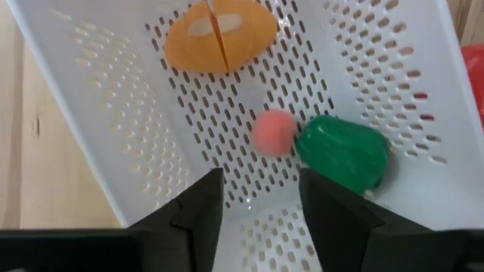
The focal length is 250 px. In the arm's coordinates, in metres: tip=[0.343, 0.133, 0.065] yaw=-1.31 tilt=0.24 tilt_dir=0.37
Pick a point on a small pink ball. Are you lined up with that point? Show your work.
Small pink ball: pixel (274, 132)
Where the gripper would land: (261, 157)
Offset right in the picture ≈ 0.008 m
Offset up in the picture ≈ 0.018 m
Picture right, in the arm's axes = (cos(yaw), sin(yaw)) = (cos(-1.31), sin(-1.31)) = (0.258, -0.966)
Picture up, in the arm's axes = (-sin(yaw), cos(yaw)) = (0.966, 0.258)
Move = offset right · picture right + offset up · picture up = 0.008 · (0.258, -0.966) + 0.018 · (0.966, 0.258) = (0.019, -0.003) m
Goal = tip + move = (0.343, 0.133) + (0.019, -0.003) = (0.362, 0.130) m
Length of the move = √(0.019² + (-0.003)²) = 0.019 m
Lined up (within 0.02 m)? 0.019 < 0.02, so yes
